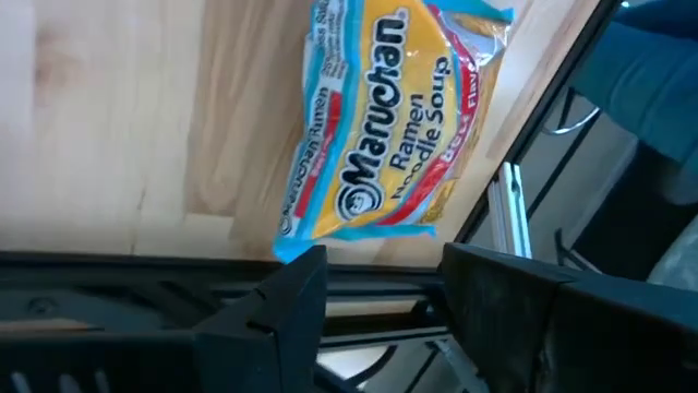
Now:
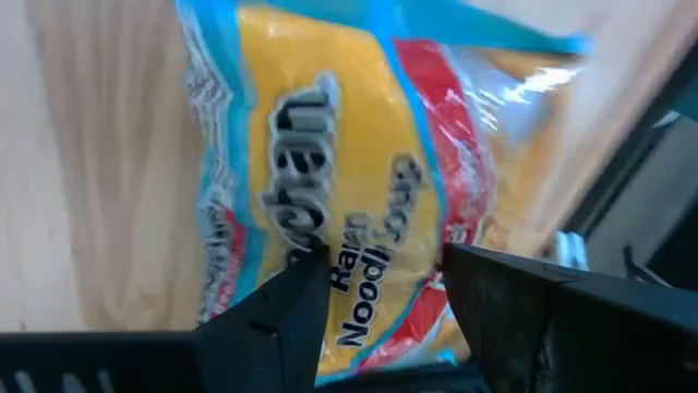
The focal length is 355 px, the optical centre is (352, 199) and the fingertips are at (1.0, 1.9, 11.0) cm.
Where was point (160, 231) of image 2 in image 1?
[247, 131]
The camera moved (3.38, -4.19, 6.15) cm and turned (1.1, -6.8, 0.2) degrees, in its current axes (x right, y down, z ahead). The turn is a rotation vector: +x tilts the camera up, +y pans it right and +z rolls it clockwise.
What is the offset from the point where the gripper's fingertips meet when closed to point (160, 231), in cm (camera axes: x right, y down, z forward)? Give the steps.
Match in image 1: (247, 131)
Lens distortion: small
Corrected for the turn = (247, 131) rotated by (-1.1, 6.8, -0.2) degrees = (292, 140)
Parallax in x = 292 - 160 = 132 px
Pixels from centre = 292 - 352 = -60 px
Depth = (focal length · move right - pixels from centre · move ahead) / parallax = (355 · 3.38 - (-60) · 6.15) / 132 = (1199.9 - (-369)) / 132 = 1568.9 / 132 = 11.9 cm
Right of the camera = (x - centre x) · depth / focal length = (160 - 352) · 11.9 / 355 = -6.4 cm
Down from the camera = (y - centre y) · depth / focal length = (231 - 199) · 11.9 / 355 = 1.1 cm
From the fingertips = (right, down, depth) - fingertips = (-6.4, 1.1, 11.9) - (1.0, 1.9, 11.0) = (-7.4, -0.8, 0.9) cm
Between the fingers? no
